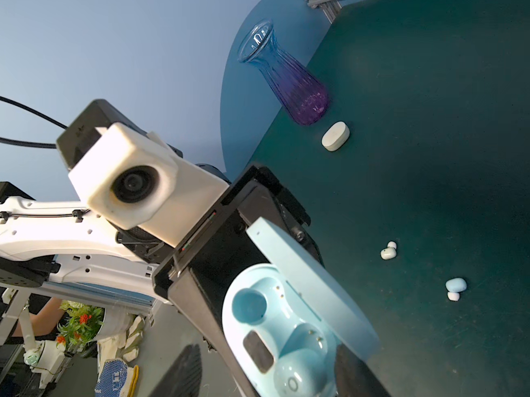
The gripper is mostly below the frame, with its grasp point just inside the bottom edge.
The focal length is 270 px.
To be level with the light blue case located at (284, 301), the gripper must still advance 0.9 in.
